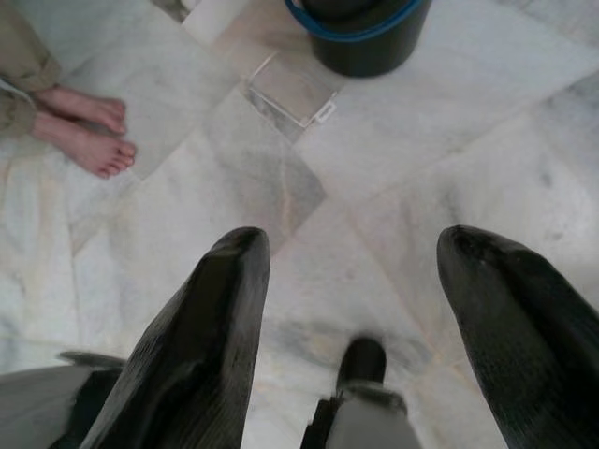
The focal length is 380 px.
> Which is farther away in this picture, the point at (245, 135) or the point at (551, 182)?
The point at (245, 135), by depth.
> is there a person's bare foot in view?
yes, on the left
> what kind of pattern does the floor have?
marble-like veins and mottling
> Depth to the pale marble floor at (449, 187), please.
About 69.2 cm from the camera.
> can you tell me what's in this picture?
a gripper with black fingers points down at a pale marble floor, with someone's bare feet on the left and a dark bucket with a blue rim next to a clear, flat square item at the top.
